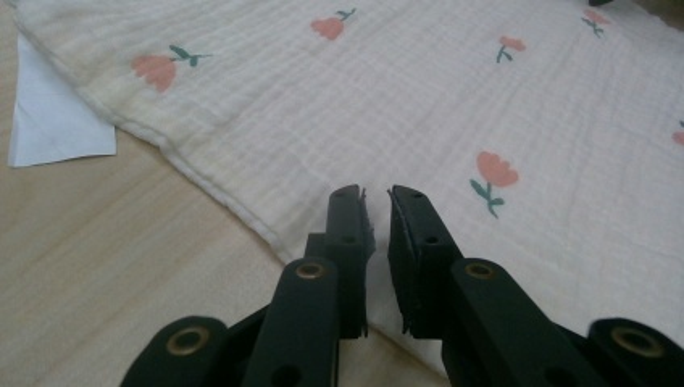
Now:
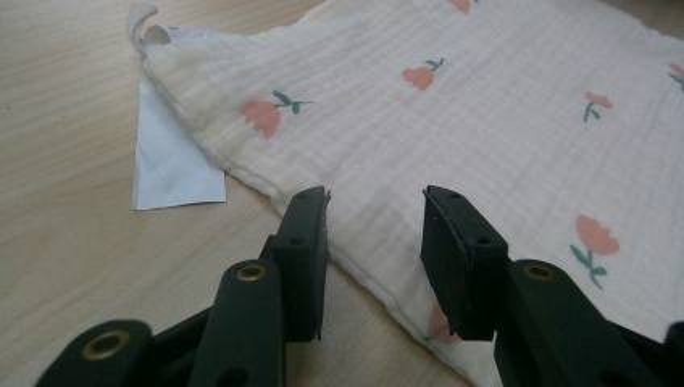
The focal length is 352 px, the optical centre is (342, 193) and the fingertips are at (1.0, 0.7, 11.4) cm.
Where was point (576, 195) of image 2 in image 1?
[480, 133]
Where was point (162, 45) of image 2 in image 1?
out of view
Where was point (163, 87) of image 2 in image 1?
[37, 40]
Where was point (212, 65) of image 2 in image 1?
[97, 18]
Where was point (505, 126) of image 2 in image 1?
[415, 71]
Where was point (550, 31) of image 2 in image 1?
out of view
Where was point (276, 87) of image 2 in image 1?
[173, 42]
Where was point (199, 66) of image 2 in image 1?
[81, 18]
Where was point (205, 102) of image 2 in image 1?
[87, 55]
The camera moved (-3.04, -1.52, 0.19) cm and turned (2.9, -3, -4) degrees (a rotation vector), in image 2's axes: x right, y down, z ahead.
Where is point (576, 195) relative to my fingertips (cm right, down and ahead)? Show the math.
Match in image 1: (480, 133)
Lens distortion: small
Without the rotation = (480, 133) rotated by (-2.9, 3, 4) degrees = (504, 161)
Disparity in x = 504 − 576 = -72 px
Pixels from centre = 504 − 342 = 162 px
Depth = (focal length × move right − pixels from centre × move ahead) ÷ disparity = (352 × (-3.04) − 162 × 0.19) ÷ (-72) = (-1070.08 − 30.78) ÷ (-72) = -1100.86 ÷ (-72) = 15.3 cm
Right of the camera = (x − centre x) × depth ÷ focal length = (576 − 342) × 15.3 ÷ 352 = 10.2 cm
Down from the camera = (y − centre y) × depth ÷ focal length = (195 − 193) × 15.3 ÷ 352 = 0.1 cm
From the fingertips = (right, down, depth) − fingertips = (10.2, 0.1, 15.3) − (1.0, 0.7, 11.4) = (9.2, -0.6, 3.9) cm
Between the fingers? no
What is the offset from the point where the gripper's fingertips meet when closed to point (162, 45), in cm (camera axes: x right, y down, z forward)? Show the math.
Match in image 1: out of view, so can't triangulate
Depth by eye ≈ 13.6 cm
Right of the camera = (x − centre x) × depth ÷ focal length = (162 − 342) × 13.6 ÷ 352 = -7.0 cm
Down from the camera = (y − centre y) × depth ÷ focal length = (45 − 193) × 13.6 ÷ 352 = -5.7 cm
From the fingertips = (right, down, depth) − fingertips = (-7.0, -5.7, 13.6) − (1.0, 0.7, 11.4) = (-8.0, -6.4, 2.2) cm
Between the fingers? no
